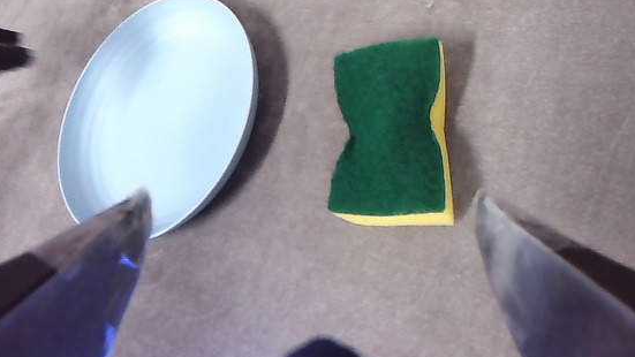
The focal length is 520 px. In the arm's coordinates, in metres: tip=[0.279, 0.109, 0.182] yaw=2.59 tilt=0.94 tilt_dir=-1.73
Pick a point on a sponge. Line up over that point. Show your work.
Sponge: at (391, 181)
Spot straight below the gripper: (464, 292)
Error right in the image ≈ -0.024 m
Error up in the image ≈ 0.052 m
Image right, in the arm's axes = (cos(yaw), sin(yaw)) = (cos(2.59), sin(2.59)) = (-0.852, 0.524)
Image up, in the arm's axes = (-sin(yaw), cos(yaw)) = (-0.524, -0.852)
Move = error right × image right + error up × image up = -0.024 × (-0.852, 0.524) + 0.052 × (-0.524, -0.852) = (-0.007, -0.057) m
Target = tip + move = (0.279, 0.109) + (-0.007, -0.057) = (0.272, 0.052) m
Length of the move = √((-0.007)² + (-0.057)²) = 0.057 m
Already lined up (within 0.02 m)? 0.057 ≥ 0.02, so no
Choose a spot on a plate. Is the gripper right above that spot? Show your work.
Plate: at (158, 119)
Spot straight below the gripper: (464, 292)
Error right in the image ≈ -0.226 m
Error up in the image ≈ 0.144 m
Image right, in the arm's axes = (cos(yaw), sin(yaw)) = (cos(2.59), sin(2.59)) = (-0.852, 0.524)
Image up, in the arm's axes = (-sin(yaw), cos(yaw)) = (-0.524, -0.852)
Move = error right × image right + error up × image up = -0.226 × (-0.852, 0.524) + 0.144 × (-0.524, -0.852) = (0.117, -0.241) m
Target = tip + move = (0.279, 0.109) + (0.117, -0.241) = (0.396, -0.132) m
Length of the move = √(0.117² + (-0.241)²) = 0.268 m
Lined up (within 0.02 m)? 0.268 ≥ 0.02, so no
